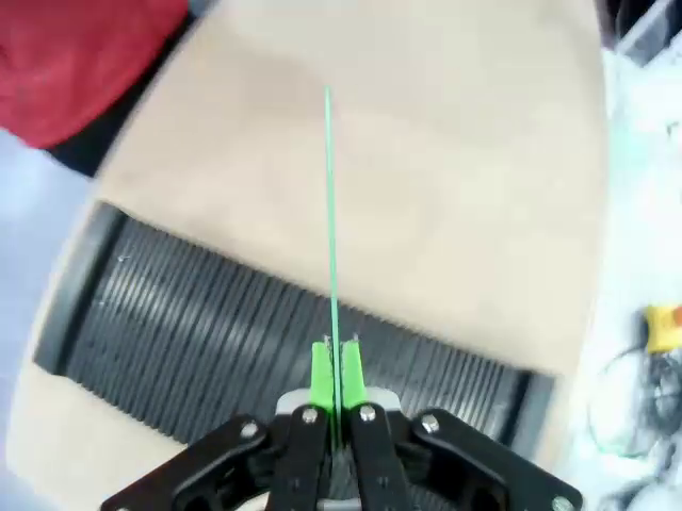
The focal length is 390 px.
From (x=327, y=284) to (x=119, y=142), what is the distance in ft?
0.978

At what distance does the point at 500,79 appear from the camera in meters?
0.440

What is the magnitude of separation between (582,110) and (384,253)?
371mm

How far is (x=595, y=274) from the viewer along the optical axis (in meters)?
0.390

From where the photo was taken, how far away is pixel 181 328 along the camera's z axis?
32.4 centimetres

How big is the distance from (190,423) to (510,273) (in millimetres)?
350

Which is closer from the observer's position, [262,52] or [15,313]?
[262,52]

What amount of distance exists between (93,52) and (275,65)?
0.801 ft

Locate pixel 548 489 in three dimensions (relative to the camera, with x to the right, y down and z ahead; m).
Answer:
(0.049, 0.054, 0.071)

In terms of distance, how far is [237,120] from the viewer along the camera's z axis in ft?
1.319

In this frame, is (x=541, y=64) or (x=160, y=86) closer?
(x=160, y=86)

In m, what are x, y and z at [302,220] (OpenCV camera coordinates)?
(-0.038, -0.040, 0.380)

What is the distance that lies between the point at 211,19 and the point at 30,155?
4.779 feet

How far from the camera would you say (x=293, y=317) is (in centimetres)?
33.7

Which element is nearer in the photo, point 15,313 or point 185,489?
point 185,489

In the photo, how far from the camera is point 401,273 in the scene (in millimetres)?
375

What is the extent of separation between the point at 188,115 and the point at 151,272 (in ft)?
0.625

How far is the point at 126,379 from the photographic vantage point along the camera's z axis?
308 millimetres

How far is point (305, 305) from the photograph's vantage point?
339 mm

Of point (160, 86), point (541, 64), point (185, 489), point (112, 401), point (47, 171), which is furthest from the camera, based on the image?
point (47, 171)

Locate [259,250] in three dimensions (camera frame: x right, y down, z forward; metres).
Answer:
(-0.079, -0.011, 0.370)

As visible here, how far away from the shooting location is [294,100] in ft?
1.350

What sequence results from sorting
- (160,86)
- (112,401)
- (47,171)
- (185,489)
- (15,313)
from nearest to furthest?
(185,489) → (112,401) → (160,86) → (15,313) → (47,171)
